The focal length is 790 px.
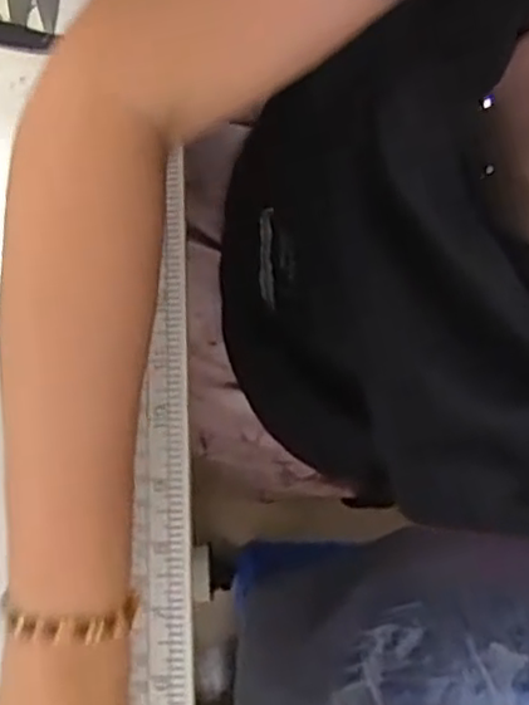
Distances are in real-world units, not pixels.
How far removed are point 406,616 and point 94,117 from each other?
399 mm

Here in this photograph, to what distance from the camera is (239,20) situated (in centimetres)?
26.1

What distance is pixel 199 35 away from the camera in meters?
0.263

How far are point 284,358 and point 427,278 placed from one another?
0.107 meters

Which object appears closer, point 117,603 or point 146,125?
point 146,125

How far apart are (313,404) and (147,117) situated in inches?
11.48

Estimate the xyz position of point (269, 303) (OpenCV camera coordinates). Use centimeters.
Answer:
(0.2, -3.4, 52.6)

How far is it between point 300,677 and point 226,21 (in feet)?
1.439

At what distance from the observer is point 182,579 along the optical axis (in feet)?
1.190

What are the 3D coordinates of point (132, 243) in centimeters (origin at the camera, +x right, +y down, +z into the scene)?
(-5.4, -4.4, 31.3)

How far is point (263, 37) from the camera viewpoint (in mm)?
269

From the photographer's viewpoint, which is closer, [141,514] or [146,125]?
[146,125]

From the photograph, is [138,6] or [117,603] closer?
[138,6]

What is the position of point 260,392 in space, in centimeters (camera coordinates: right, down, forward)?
(-0.4, 2.4, 54.5)

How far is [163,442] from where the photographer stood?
366 millimetres

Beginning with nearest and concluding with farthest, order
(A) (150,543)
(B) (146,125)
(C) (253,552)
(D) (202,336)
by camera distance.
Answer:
(B) (146,125) < (A) (150,543) < (D) (202,336) < (C) (253,552)

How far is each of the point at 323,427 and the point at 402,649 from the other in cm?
13.9

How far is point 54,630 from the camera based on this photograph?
0.301 metres

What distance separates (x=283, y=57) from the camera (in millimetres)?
279

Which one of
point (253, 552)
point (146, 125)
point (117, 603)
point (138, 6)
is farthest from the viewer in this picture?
point (253, 552)

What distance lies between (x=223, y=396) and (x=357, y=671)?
18.0 cm

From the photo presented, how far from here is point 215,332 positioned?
54.8 cm

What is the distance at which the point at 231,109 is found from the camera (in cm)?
29.3
